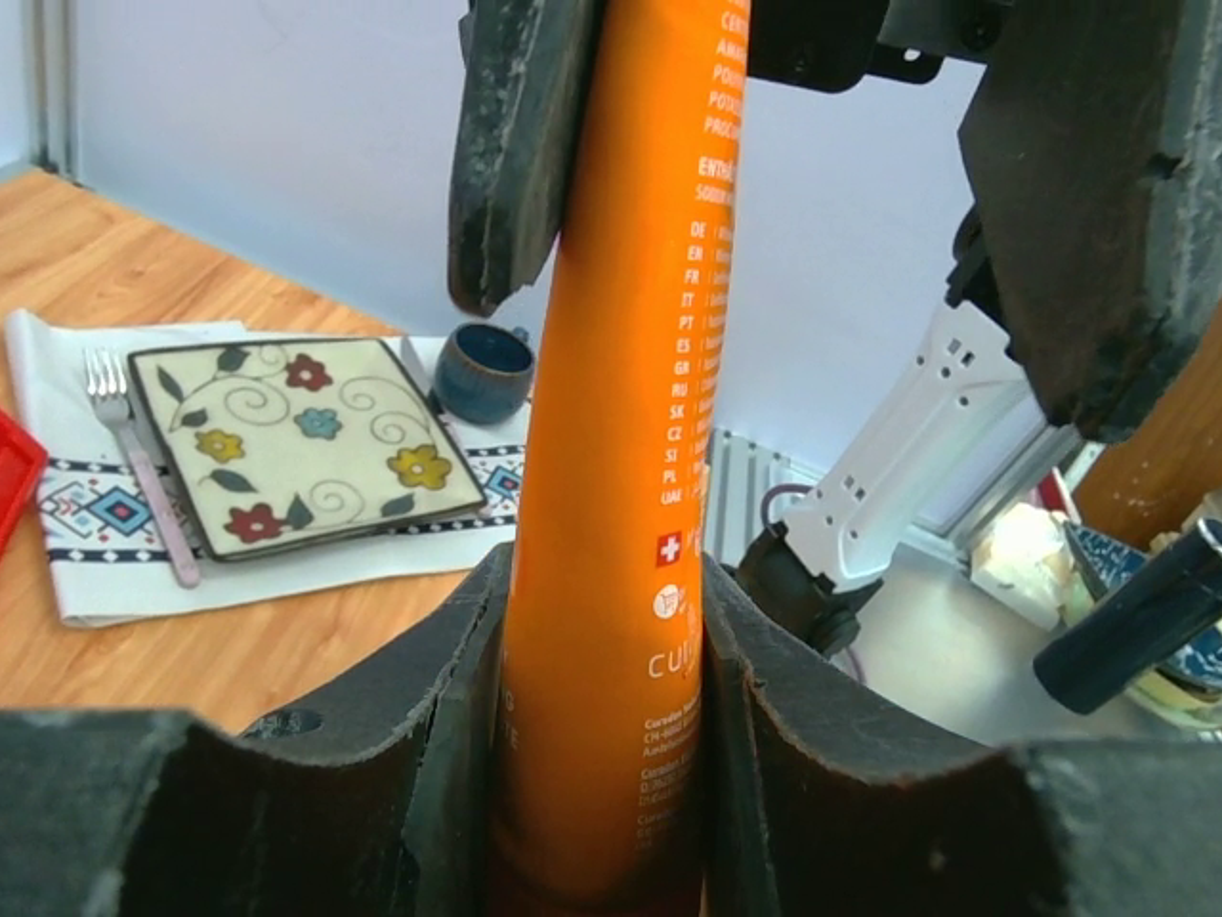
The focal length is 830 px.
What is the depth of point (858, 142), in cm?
69.9
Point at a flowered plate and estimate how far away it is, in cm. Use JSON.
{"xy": [289, 423], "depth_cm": 64.0}
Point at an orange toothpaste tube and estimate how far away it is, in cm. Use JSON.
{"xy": [621, 383], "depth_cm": 8.1}
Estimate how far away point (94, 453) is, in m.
0.557
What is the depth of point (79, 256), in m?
0.701
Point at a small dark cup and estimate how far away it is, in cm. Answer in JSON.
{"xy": [478, 375], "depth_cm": 70.4}
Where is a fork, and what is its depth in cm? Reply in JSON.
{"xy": [146, 459], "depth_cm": 56.8}
